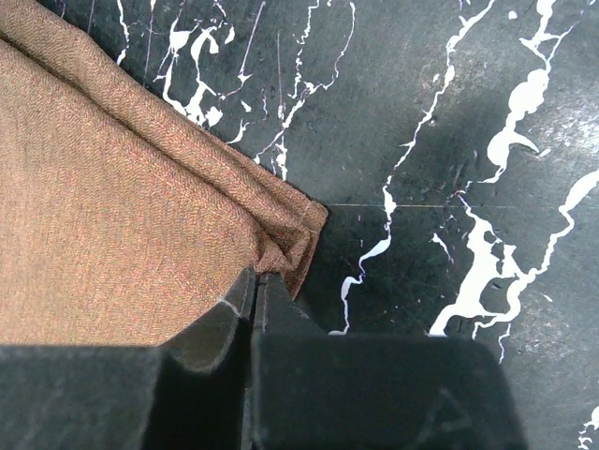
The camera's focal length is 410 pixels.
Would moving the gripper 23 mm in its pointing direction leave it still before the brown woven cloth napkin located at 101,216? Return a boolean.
True
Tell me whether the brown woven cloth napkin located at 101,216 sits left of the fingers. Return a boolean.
True
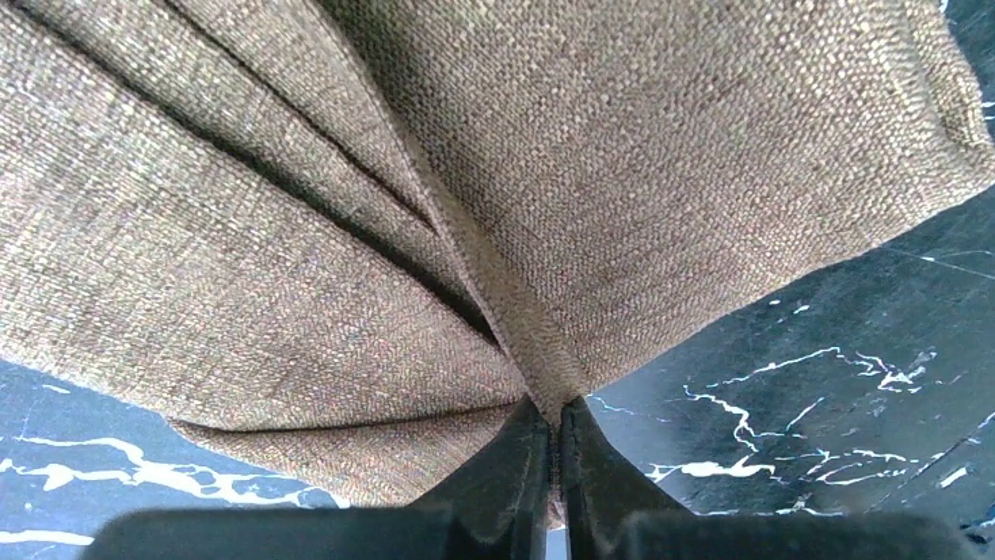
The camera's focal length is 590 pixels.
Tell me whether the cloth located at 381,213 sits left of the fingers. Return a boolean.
True
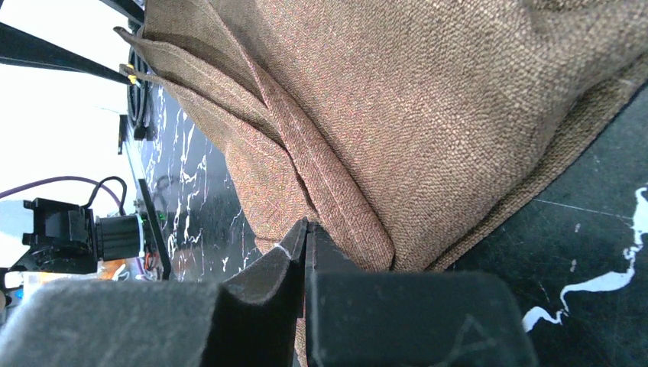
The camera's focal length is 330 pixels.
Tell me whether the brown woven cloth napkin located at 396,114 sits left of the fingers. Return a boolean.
False
